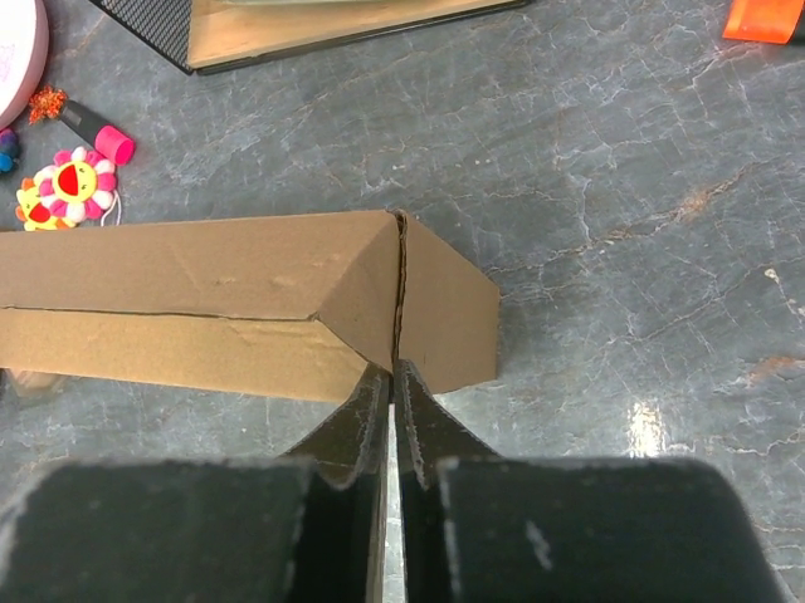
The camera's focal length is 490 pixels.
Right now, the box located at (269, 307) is 4.3 centimetres from the gripper tips.
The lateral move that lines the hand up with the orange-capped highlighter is 20.8 centimetres right.
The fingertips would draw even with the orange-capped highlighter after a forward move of 20.9 centimetres.
